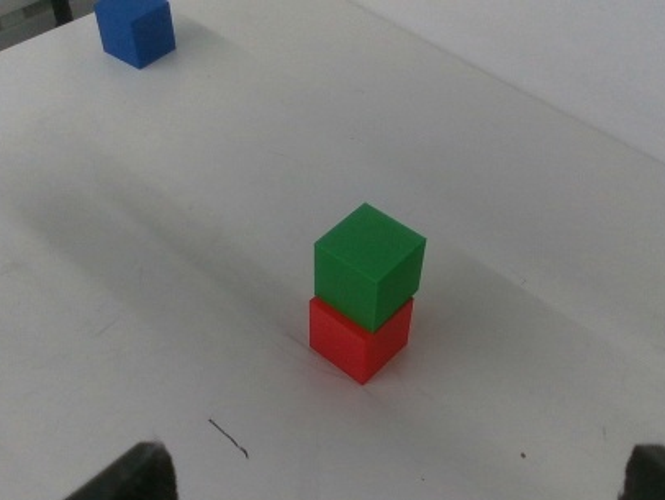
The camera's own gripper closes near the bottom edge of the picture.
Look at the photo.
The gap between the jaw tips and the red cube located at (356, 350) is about 35.6 cm.
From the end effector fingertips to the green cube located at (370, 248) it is 32.0 cm.
